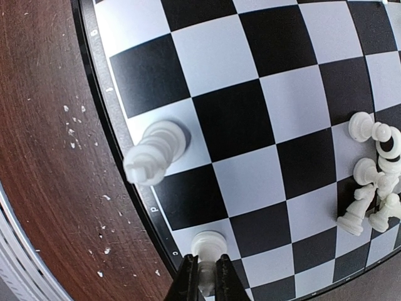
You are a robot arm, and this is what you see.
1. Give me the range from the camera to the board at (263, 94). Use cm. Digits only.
9.1
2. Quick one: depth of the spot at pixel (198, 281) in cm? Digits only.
7.7
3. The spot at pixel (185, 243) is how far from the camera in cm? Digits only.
11.1
